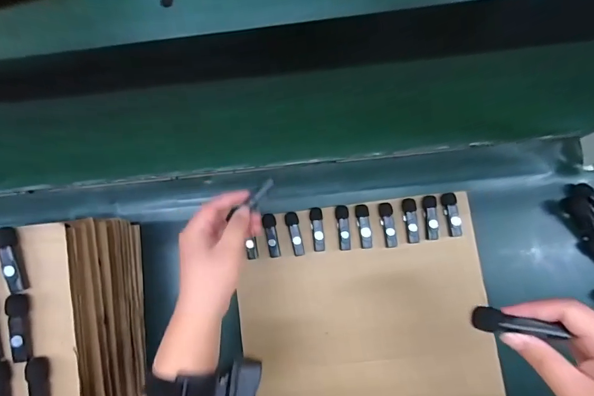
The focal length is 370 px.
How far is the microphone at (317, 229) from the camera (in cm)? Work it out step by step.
Edge pixels: (315, 207), (319, 252)
Physical size across the line of sight ≈ 6.5 cm
Size in pixels = sqrt((319 - 315)^2 + (252 - 207)^2) = 45 px
Distance from the camera = focal length * physical size / size in pixels = 370 * 6.5 / 45 = 53.4 cm
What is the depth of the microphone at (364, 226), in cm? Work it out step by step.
Edge pixels: (360, 204), (367, 248)
Physical size across the line of sight ≈ 6.5 cm
Size in pixels = sqrt((367 - 360)^2 + (248 - 204)^2) = 45 px
Distance from the camera = focal length * physical size / size in pixels = 370 * 6.5 / 45 = 53.4 cm
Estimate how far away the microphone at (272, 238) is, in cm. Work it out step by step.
Edge pixels: (267, 213), (274, 257)
Physical size across the line of sight ≈ 6.6 cm
Size in pixels = sqrt((274 - 267)^2 + (257 - 213)^2) = 45 px
Distance from the camera = focal length * physical size / size in pixels = 370 * 6.6 / 45 = 54.3 cm
